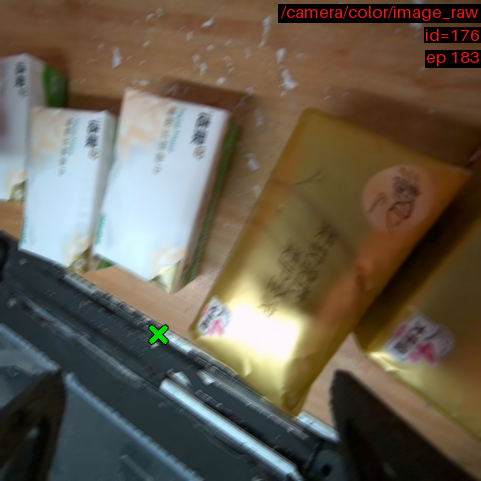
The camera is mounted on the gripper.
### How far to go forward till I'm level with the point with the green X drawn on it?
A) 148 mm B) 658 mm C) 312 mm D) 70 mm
A

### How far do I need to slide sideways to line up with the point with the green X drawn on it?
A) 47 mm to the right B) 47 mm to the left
B

